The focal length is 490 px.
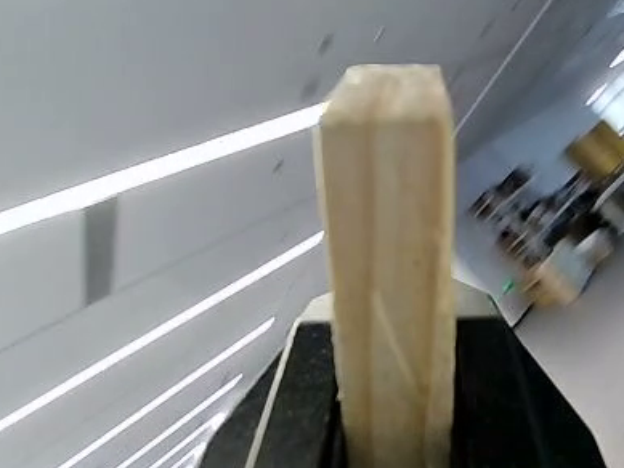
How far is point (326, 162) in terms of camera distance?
0.060 metres

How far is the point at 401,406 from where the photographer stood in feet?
0.192

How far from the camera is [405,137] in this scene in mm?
52

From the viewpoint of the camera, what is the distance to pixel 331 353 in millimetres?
66

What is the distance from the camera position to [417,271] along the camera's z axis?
5.6cm
